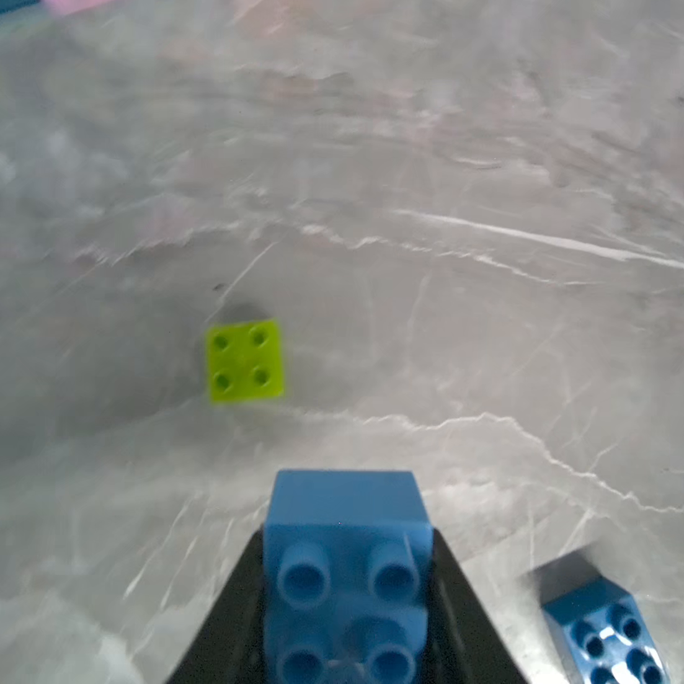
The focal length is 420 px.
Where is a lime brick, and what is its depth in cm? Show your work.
Location: (244, 361)
Endpoints: (207, 365), (282, 357)
Apparent size = √((282 - 207)² + (365 - 357)²) = 75 px
Real size ≈ 3.2 cm
Distance from the camera = focal length · real size / apparent size = 420 · 3.2 / 75 = 17.9 cm
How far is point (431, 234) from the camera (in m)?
0.22
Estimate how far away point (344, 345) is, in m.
0.20
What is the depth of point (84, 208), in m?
0.22
